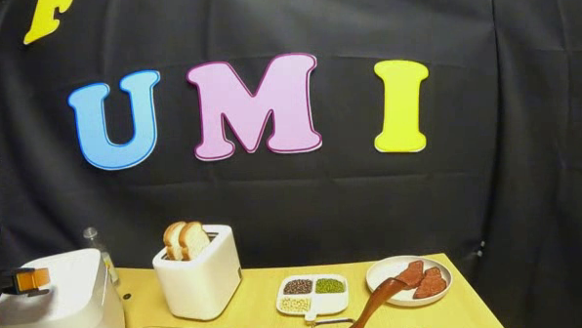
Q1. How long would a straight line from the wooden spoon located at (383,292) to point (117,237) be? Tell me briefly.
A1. The Euclidean distance from the wooden spoon located at (383,292) to point (117,237) measures 89.8 centimetres.

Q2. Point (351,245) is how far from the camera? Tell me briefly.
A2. The camera sees point (351,245) at a depth of 90.9 centimetres.

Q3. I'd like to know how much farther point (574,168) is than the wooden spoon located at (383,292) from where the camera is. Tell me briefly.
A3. Relative to the wooden spoon located at (383,292), point (574,168) is further back by 21.0 centimetres.

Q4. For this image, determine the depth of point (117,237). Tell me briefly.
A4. The distance between the lens and point (117,237) is 91.5 centimetres.

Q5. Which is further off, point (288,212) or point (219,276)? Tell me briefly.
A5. Between point (219,276) and point (288,212), the one that lies farther from the camera is point (288,212).

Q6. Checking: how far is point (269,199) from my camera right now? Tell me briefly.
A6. The distance from the camera to point (269,199) is 89.7 centimetres.

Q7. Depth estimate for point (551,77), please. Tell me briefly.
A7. In this image, the depth of point (551,77) is roughly 64.5 centimetres.

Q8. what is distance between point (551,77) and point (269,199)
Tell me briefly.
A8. The vector from point (551,77) to point (269,199) has a length of 94.7 centimetres.

